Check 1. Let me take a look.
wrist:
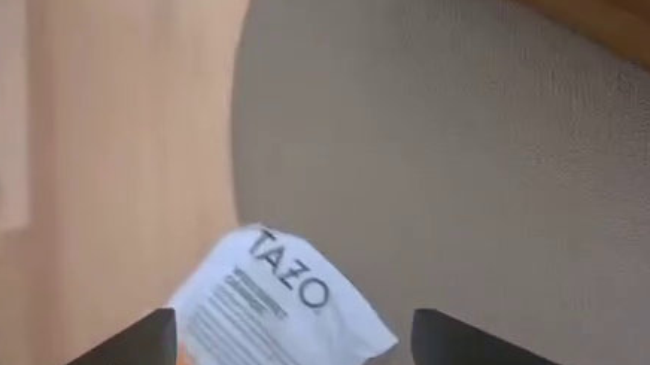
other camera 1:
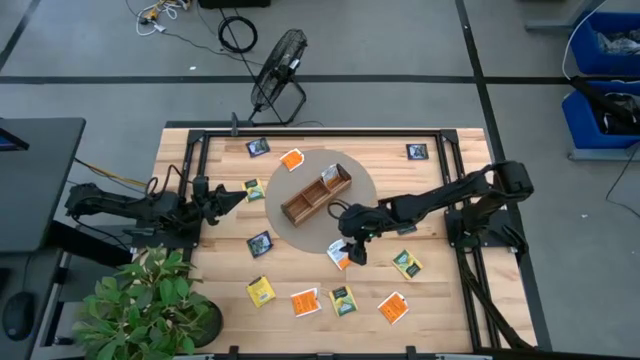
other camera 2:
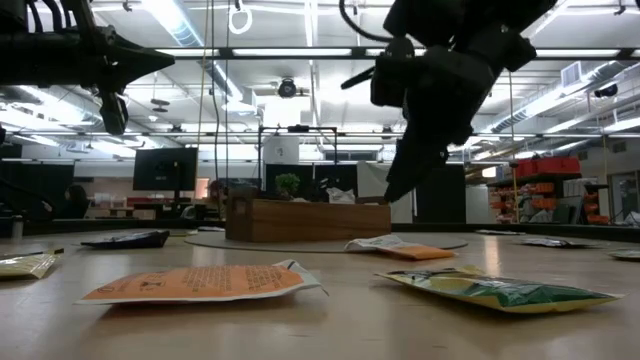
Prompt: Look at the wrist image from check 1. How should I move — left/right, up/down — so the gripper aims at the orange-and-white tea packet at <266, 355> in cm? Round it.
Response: Left by 1 centimetre; down by 4 centimetres

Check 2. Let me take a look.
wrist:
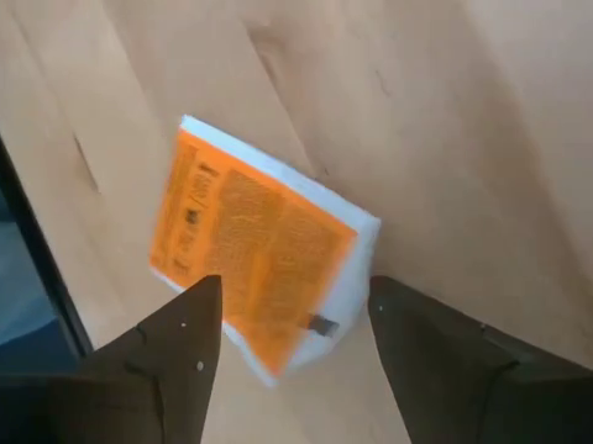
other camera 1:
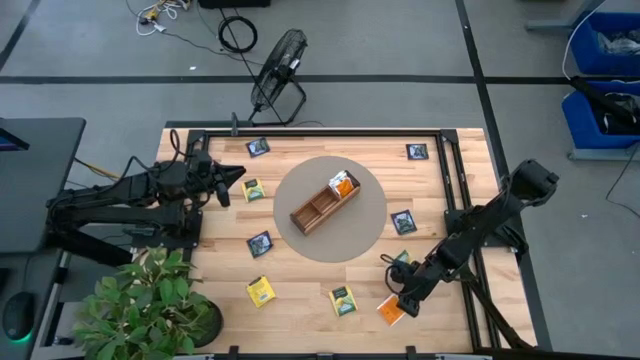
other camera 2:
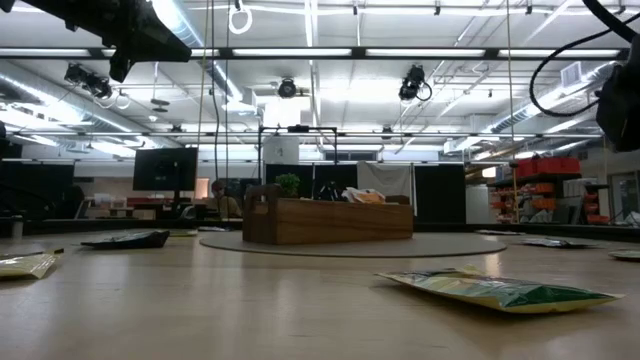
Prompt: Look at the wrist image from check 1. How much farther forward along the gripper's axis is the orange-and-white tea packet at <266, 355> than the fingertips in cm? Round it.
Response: Approximately 4 centimetres

